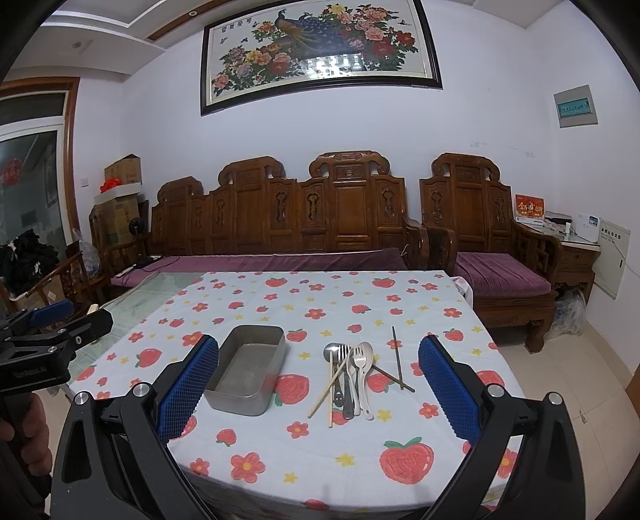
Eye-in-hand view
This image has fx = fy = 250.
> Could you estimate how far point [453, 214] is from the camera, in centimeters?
139.8 centimeters
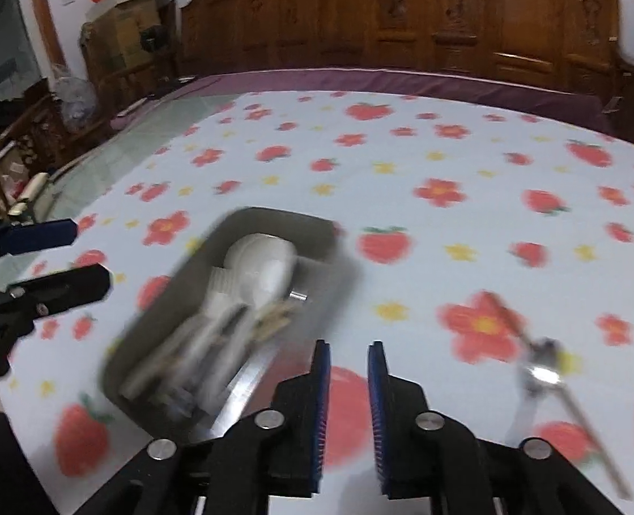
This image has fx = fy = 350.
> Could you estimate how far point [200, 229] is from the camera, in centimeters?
41.2 centimeters
